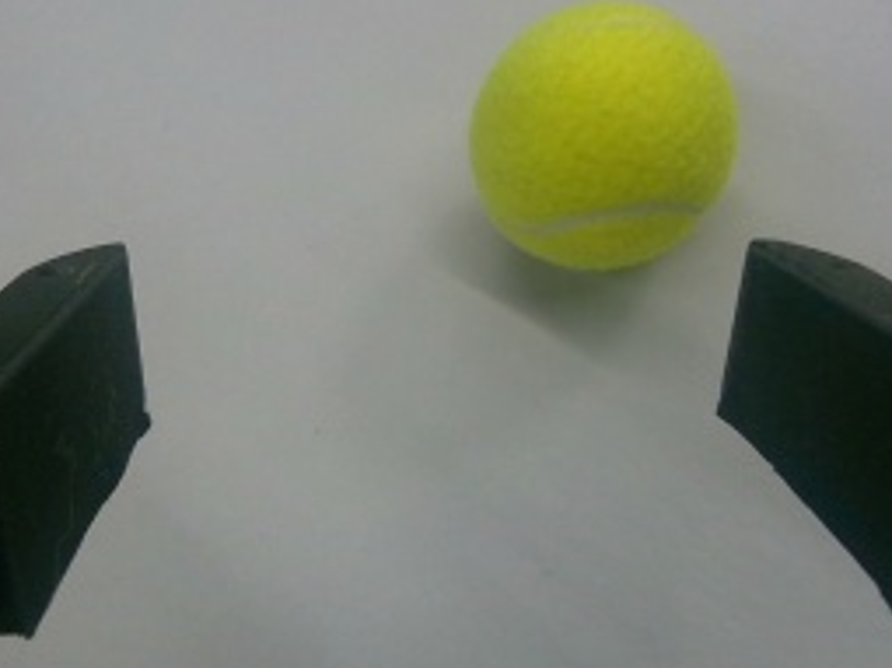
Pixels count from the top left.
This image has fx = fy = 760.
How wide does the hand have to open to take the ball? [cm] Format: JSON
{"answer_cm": 6.1}
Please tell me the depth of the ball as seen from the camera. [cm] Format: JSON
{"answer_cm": 16.6}
